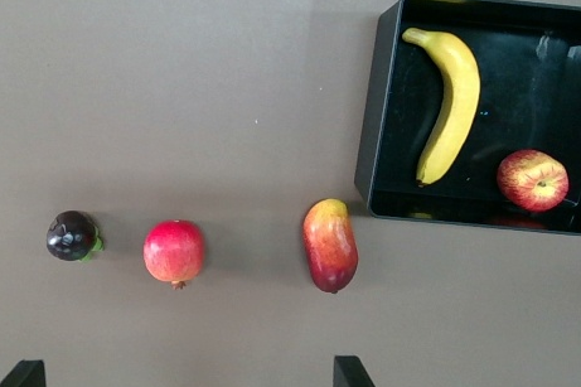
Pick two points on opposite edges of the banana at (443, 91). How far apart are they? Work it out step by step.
Physical size ≈ 15.9 cm
Opposite edges: (438, 31), (451, 164)
Size in the image = sqrt((451 - 438)^2 + (164 - 31)^2) = 134 px
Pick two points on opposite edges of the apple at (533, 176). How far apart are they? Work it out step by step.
Physical size ≈ 6.6 cm
Opposite edges: (520, 205), (545, 154)
Size in the image = sqrt((545 - 520)^2 + (205 - 154)^2) = 57 px
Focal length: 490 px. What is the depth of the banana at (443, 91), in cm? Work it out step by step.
Depth = focal length * physical size / size in the image = 490 * 15.9 / 134 = 58.1 cm
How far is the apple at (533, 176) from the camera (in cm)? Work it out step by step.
Depth = focal length * physical size / size in the image = 490 * 6.6 / 57 = 56.7 cm
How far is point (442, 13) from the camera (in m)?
0.565
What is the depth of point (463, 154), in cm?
62.9
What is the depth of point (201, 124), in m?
0.620
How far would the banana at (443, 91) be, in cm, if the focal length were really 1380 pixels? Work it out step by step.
Depth = focal length * physical size / size in the image = 1380 * 15.9 / 134 = 163.7 cm
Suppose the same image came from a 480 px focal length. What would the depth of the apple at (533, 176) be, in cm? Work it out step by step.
Depth = focal length * physical size / size in the image = 480 * 6.6 / 57 = 55.6 cm
